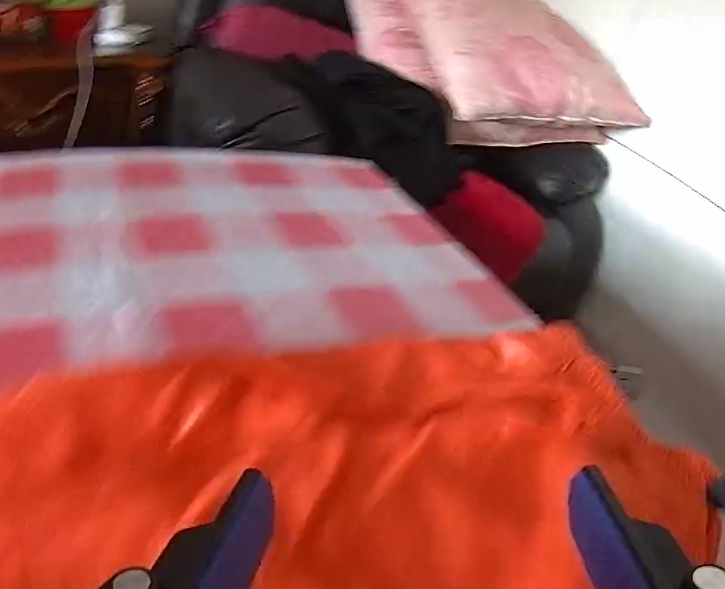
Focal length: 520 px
> The point at (105, 469) and the point at (227, 584): which one is nearer to the camera?
It's the point at (227, 584).
> From the point at (617, 280), how far is the point at (572, 7)?
That's roughly 0.717 m.
> Give me the depth of the point at (617, 280).
Depth: 1.128 m.
